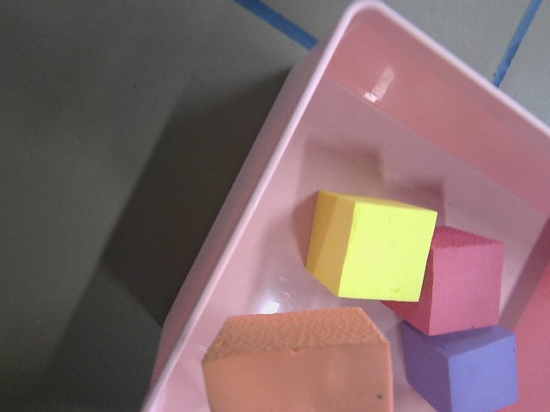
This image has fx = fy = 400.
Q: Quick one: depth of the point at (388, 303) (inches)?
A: The camera is 12.5 in from the point at (388, 303).
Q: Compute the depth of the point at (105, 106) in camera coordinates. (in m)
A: Its depth is about 0.255 m.
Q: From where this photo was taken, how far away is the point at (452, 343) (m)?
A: The point at (452, 343) sits about 0.299 m away.
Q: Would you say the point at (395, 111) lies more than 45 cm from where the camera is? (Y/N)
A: N
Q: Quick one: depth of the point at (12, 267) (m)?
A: Somewhere near 0.255 m.
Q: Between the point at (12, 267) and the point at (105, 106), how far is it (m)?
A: Around 0.119 m, point to point.
